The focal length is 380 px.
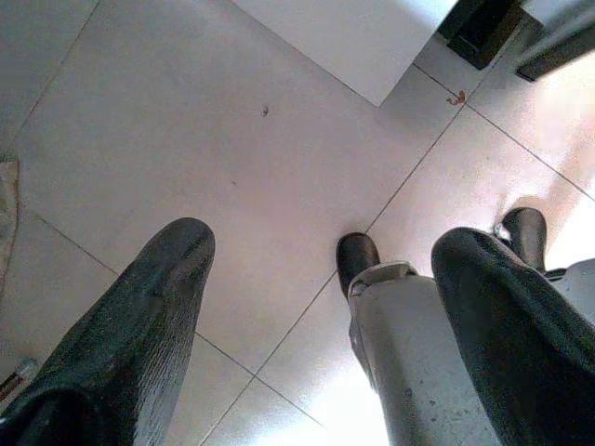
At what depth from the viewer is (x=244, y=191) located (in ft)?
2.013

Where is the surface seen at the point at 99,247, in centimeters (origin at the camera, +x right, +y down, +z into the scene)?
(-34.2, 4.4, 64.4)

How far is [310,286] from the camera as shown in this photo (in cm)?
61.9

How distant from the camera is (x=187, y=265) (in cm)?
8.1

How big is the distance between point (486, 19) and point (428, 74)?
106mm

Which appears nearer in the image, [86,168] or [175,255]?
[175,255]

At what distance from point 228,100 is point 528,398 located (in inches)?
23.66

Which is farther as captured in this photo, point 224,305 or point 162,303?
point 224,305

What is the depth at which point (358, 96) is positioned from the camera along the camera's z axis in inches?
23.27

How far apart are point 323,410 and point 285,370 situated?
0.094m

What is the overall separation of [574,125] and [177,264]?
2.258 ft

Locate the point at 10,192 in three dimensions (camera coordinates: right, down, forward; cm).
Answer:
(-49.0, -4.9, 63.7)

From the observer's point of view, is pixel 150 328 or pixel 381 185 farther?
pixel 381 185

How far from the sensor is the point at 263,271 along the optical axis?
0.622 m

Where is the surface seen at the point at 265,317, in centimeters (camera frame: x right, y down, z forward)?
(-5.8, 15.8, 62.8)

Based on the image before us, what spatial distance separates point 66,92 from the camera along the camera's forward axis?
0.633 metres

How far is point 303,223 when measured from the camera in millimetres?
612

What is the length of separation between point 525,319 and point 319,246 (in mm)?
548

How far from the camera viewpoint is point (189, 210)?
62.3 cm

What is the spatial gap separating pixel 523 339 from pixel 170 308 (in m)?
0.064

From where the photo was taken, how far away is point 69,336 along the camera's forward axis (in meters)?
0.061
